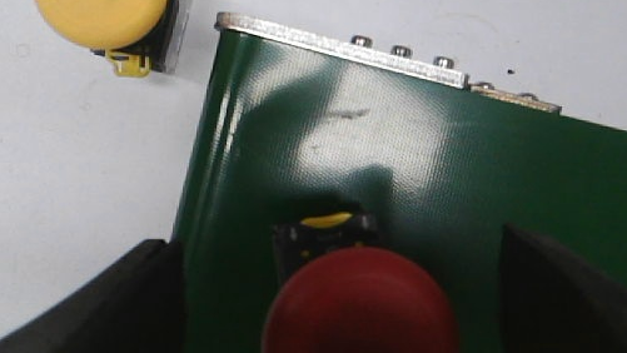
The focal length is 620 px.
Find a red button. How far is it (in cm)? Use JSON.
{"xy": [359, 343], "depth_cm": 12.2}
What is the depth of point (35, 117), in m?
0.25
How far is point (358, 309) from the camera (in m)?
0.12
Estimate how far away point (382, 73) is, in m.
0.19
